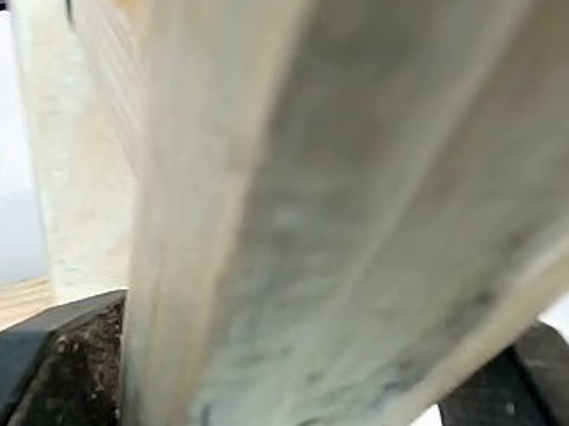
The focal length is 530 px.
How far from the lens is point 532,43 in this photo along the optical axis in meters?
0.04

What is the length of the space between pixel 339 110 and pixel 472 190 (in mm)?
14

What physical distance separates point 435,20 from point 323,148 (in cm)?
1.0

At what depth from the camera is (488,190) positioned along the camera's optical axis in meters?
0.04

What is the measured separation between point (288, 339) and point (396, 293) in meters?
0.01

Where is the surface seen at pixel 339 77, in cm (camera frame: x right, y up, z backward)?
(0.4, 0.9, -3.6)

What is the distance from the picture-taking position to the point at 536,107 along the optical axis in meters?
0.04

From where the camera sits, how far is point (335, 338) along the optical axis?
0.173 ft

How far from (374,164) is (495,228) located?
14 millimetres

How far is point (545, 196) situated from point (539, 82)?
0.01m

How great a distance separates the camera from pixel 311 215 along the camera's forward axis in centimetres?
4.2

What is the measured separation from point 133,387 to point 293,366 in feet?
0.09

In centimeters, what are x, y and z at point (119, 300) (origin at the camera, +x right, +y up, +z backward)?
(-2.6, -1.4, -8.2)

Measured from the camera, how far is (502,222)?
47 millimetres

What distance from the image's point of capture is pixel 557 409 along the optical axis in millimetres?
60

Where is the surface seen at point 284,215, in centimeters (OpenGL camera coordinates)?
(0.0, 0.0, -4.1)

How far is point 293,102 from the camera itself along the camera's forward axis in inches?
1.44

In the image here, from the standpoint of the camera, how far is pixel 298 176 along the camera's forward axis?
0.04 m
